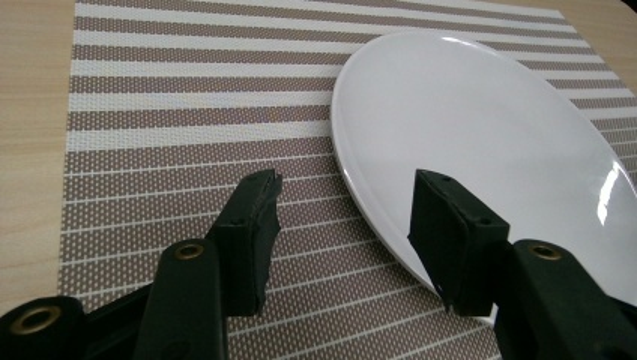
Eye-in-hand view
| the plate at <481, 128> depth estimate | 21.8 cm |
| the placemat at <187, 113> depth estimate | 16.7 cm |
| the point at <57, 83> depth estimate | 15.6 cm |
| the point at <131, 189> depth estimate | 14.0 cm |
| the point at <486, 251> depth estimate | 6.9 cm |
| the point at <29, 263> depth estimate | 11.8 cm |
